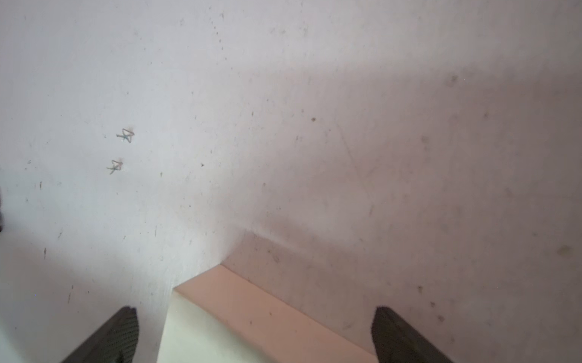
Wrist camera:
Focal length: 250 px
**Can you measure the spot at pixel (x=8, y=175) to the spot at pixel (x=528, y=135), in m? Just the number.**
0.431

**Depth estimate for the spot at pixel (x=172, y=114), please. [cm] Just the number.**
15.6

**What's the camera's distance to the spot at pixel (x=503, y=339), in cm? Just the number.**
10.3

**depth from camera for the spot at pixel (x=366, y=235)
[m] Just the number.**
0.118

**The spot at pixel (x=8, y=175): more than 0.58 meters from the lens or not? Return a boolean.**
false

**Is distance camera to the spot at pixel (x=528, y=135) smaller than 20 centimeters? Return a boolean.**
true

